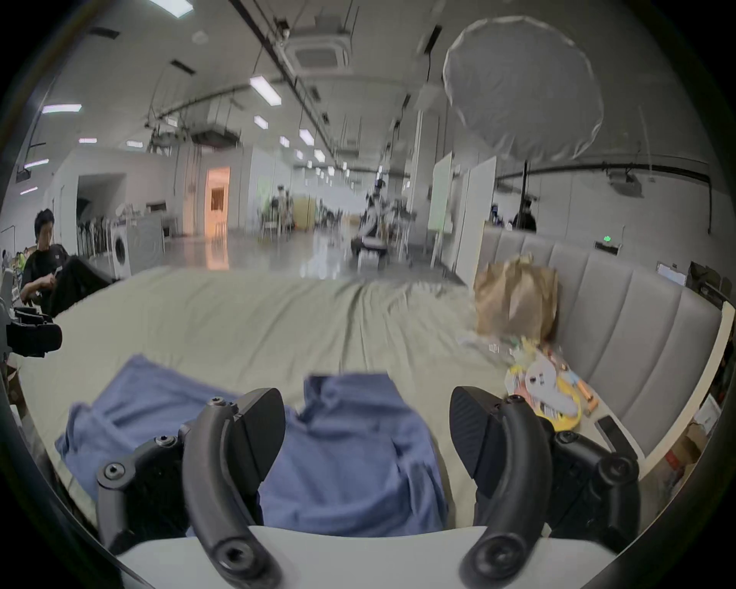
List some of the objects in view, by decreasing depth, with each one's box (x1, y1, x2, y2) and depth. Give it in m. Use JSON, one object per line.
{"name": "ceiling air conditioner", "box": [338, 145, 360, 160], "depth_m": 6.562}
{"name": "orange door", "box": [204, 167, 230, 238], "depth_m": 5.391}
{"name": "white board", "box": [428, 152, 452, 232], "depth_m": 3.647}
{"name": "white board", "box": [455, 157, 496, 288], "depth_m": 2.444}
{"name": "brown paper bag", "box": [474, 254, 558, 341], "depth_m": 0.552}

